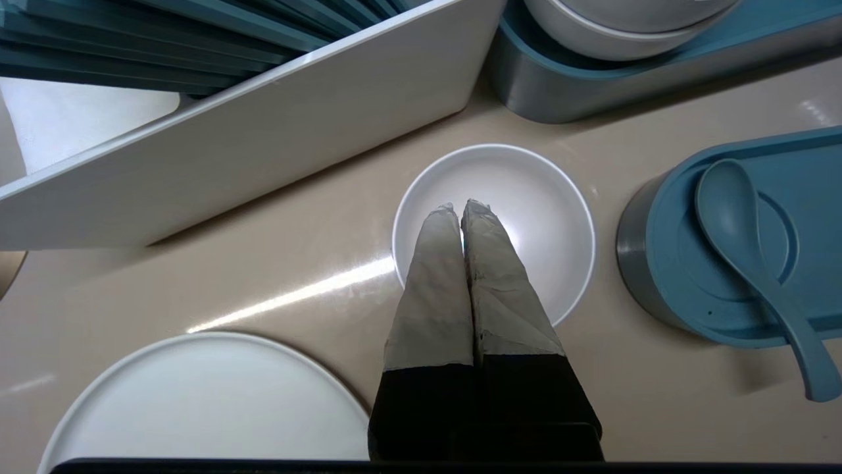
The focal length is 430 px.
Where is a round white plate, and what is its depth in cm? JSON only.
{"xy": [218, 395], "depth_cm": 29.8}
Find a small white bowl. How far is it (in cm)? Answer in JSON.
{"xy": [606, 43], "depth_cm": 20.7}
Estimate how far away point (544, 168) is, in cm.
25.1
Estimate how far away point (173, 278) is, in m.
0.31
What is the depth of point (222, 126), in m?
0.19
